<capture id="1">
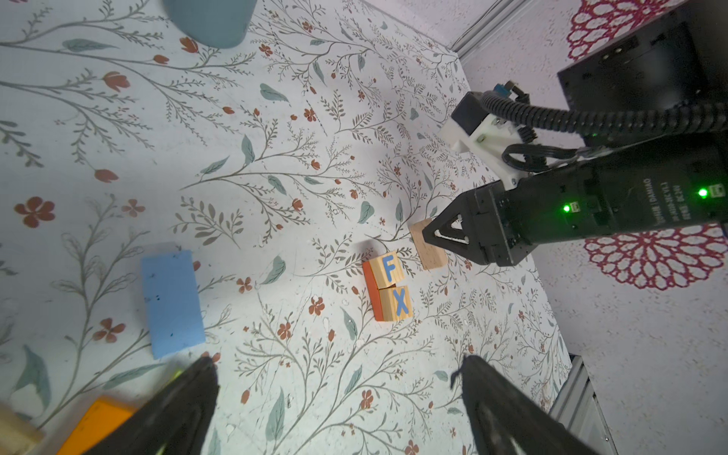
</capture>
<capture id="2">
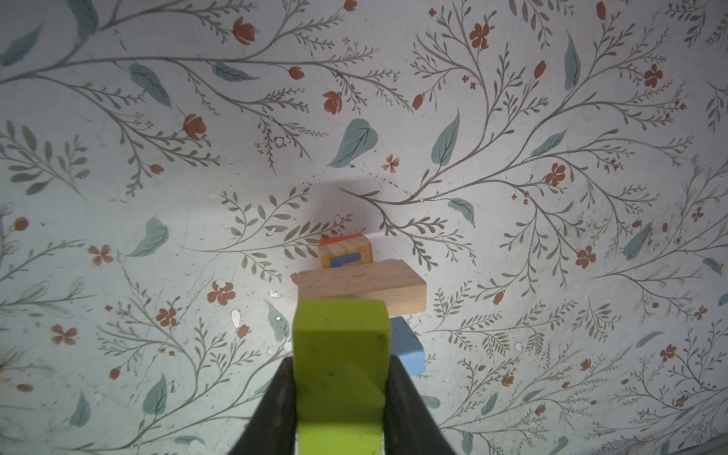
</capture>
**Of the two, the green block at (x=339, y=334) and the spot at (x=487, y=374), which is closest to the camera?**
green block at (x=339, y=334)

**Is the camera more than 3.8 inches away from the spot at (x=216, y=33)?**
Yep

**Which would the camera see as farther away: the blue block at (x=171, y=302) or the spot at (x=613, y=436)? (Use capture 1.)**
spot at (x=613, y=436)

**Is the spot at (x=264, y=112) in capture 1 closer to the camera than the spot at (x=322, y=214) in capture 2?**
Nope

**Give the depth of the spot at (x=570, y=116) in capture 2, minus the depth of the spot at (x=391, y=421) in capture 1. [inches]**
-3.0

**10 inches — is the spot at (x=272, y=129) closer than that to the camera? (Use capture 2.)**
Yep

